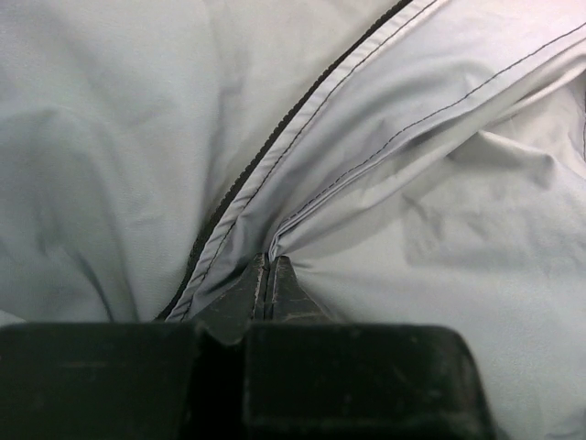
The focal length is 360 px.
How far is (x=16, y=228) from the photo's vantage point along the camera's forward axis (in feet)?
0.435

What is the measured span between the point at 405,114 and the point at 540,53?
6.9 centimetres

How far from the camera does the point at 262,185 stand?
0.146 metres

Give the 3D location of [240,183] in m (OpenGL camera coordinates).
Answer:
(-0.019, 0.016, -0.149)

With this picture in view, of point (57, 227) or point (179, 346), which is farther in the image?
point (57, 227)

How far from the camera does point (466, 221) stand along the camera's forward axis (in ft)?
0.559

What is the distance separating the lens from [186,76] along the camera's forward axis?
14.8 cm

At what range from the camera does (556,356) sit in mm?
159

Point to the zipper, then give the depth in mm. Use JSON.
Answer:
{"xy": [275, 137], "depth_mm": 154}

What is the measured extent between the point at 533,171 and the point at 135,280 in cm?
18.7

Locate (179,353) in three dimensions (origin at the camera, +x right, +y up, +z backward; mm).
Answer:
(-11, -13, -36)

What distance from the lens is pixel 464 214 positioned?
17.1cm

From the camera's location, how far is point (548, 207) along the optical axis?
0.548 ft

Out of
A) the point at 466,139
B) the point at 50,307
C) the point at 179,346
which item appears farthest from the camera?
the point at 466,139

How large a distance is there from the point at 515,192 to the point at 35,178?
208 mm

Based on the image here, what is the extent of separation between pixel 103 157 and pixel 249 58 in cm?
7.5

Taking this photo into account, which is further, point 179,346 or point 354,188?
point 354,188

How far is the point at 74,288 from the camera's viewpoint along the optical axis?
0.450 feet
